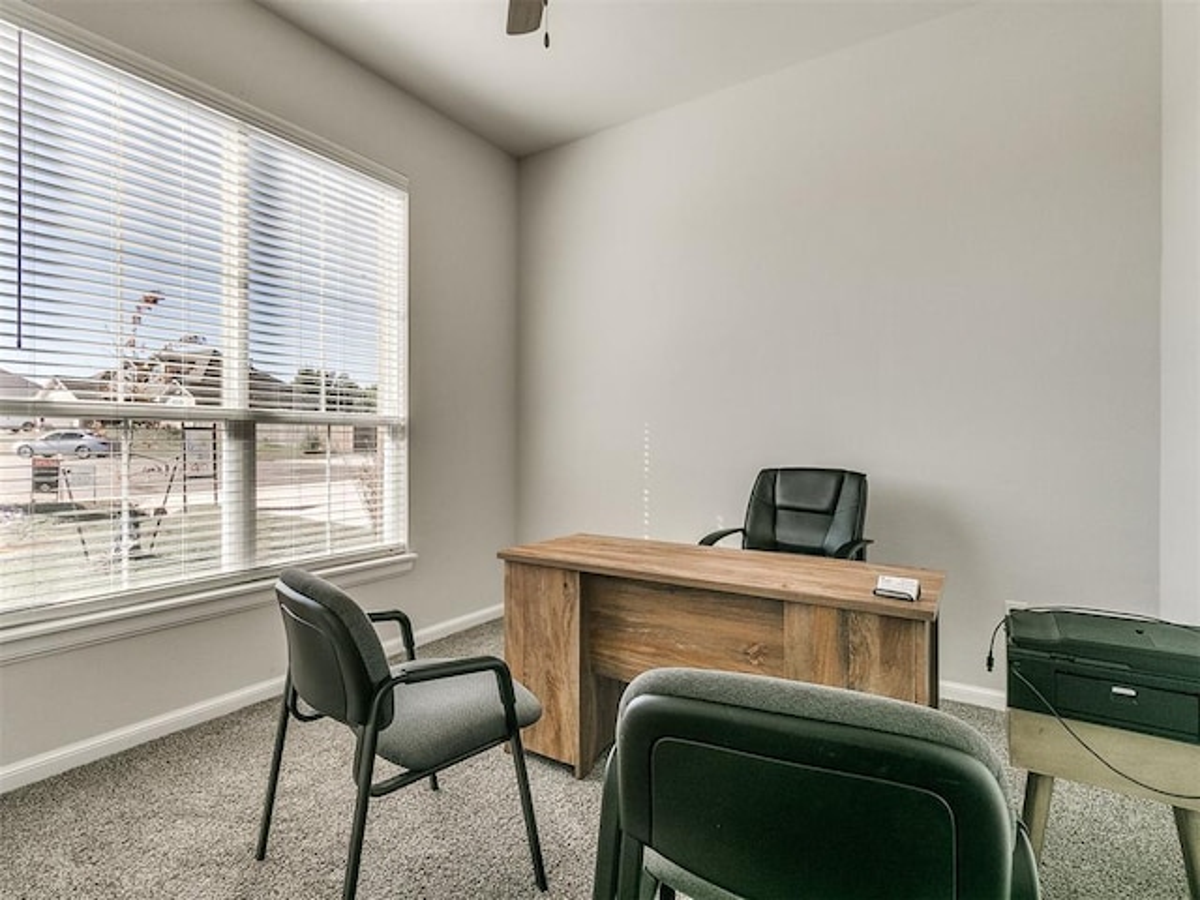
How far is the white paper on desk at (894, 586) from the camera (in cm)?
158.7
